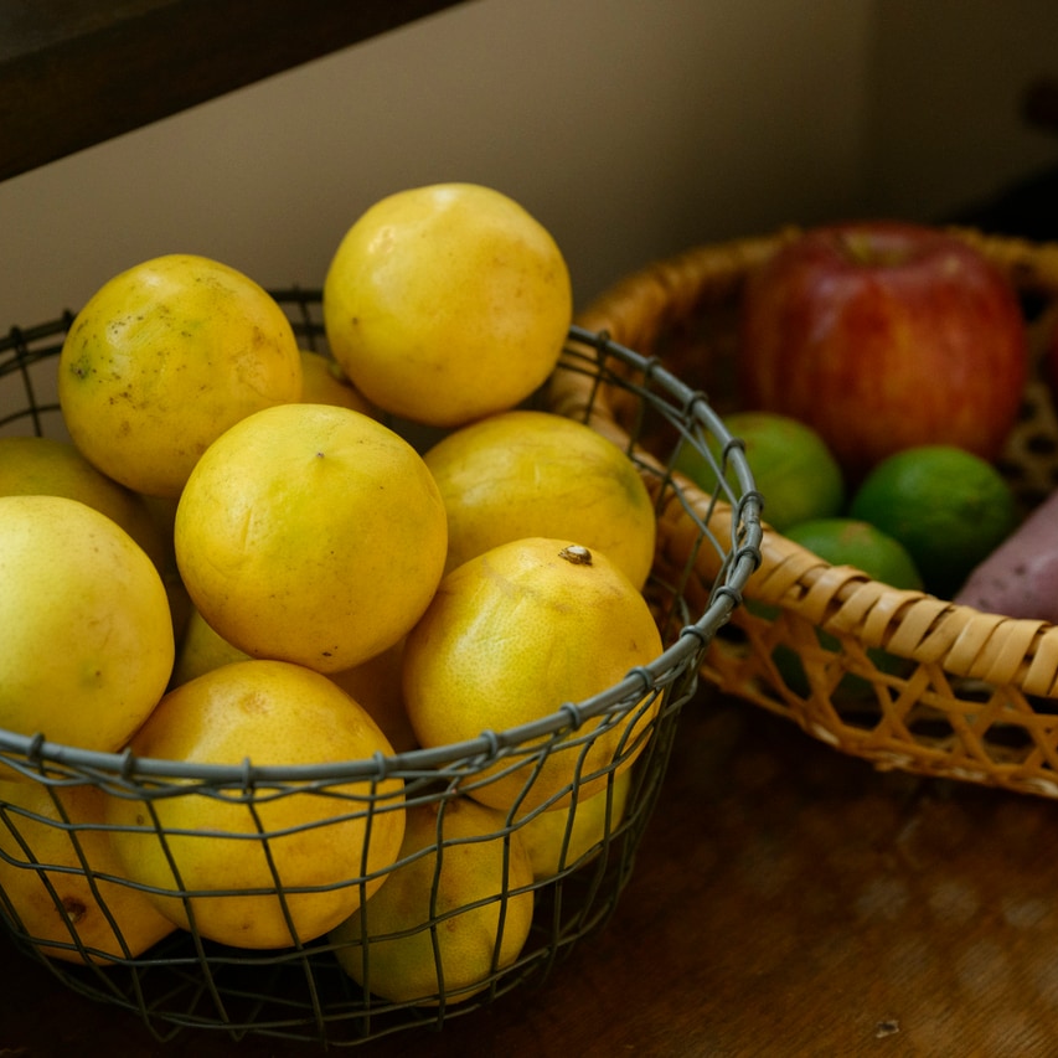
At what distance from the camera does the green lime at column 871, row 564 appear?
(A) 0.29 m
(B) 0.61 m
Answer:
(B) 0.61 m
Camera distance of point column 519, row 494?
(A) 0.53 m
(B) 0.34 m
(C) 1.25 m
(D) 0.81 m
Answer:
(A) 0.53 m
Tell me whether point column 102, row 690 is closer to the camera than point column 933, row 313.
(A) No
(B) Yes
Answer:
(B) Yes
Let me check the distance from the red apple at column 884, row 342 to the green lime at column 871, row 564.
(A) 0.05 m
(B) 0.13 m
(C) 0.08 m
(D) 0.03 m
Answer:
(B) 0.13 m
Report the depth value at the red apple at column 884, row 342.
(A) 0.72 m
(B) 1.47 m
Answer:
(A) 0.72 m
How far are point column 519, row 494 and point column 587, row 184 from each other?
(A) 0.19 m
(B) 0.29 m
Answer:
(B) 0.29 m
